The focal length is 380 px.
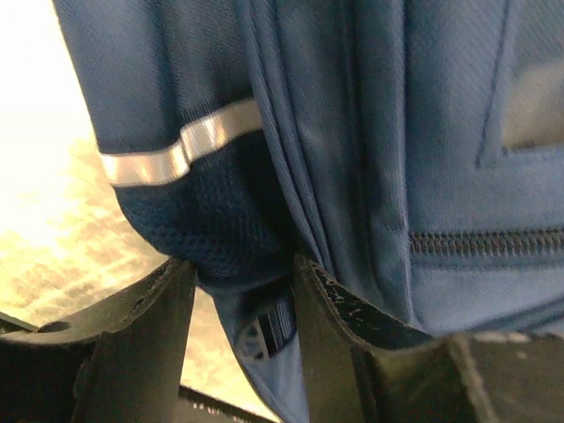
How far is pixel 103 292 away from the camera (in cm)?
18.8

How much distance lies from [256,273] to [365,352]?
10.4 centimetres

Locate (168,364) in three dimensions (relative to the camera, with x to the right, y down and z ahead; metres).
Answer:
(-0.031, 0.042, 0.102)

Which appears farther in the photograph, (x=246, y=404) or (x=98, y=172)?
(x=246, y=404)

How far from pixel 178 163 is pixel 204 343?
0.441 ft

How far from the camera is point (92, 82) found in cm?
11.3

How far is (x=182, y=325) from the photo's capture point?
0.121 m

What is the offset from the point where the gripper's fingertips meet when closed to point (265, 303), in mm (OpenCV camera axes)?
(8, 20, 11)

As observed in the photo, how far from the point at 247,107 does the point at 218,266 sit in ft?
0.200

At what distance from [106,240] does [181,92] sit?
8.8cm

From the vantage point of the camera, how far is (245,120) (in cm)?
13.4

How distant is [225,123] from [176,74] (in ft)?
0.074

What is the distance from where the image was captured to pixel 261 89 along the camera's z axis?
12.2cm

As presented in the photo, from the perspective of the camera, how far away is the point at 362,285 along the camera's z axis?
0.172 meters

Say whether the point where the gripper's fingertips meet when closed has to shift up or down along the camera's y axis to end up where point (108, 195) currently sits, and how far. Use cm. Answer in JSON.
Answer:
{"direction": "up", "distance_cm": 2.6}

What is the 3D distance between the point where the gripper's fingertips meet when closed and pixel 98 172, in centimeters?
7.4

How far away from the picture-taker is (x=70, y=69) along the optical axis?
0.138 m

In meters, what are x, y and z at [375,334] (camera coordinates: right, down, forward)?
(0.017, 0.023, 0.072)

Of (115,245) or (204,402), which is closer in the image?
(115,245)

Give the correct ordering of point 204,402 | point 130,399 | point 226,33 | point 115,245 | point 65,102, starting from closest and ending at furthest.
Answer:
1. point 130,399
2. point 226,33
3. point 65,102
4. point 115,245
5. point 204,402

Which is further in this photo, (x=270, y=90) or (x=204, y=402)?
(x=204, y=402)

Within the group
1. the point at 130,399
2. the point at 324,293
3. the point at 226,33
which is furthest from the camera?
the point at 226,33

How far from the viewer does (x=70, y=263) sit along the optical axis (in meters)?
0.175

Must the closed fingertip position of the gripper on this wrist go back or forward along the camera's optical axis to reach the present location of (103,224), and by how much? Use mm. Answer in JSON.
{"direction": "forward", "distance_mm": 22}

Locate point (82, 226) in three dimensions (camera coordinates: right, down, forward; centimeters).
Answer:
(-9.1, 0.7, 16.8)

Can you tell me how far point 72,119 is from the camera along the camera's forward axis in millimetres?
146

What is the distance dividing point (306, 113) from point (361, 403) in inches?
3.73
